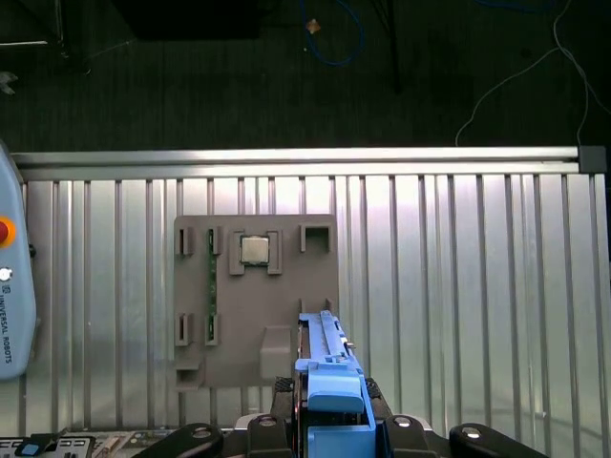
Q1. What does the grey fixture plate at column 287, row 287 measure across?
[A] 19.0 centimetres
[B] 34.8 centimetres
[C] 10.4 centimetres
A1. A

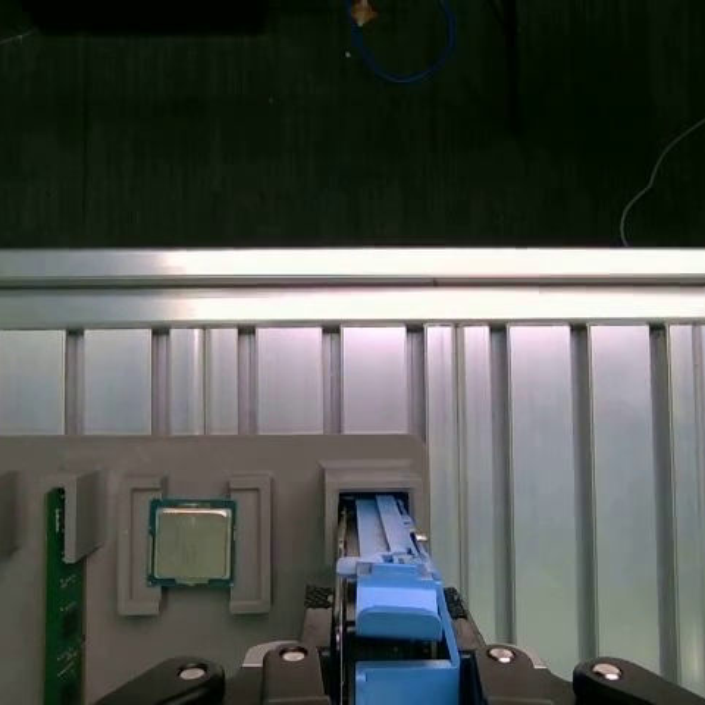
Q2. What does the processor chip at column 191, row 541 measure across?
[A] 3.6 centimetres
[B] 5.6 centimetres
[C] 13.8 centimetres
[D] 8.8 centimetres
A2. A

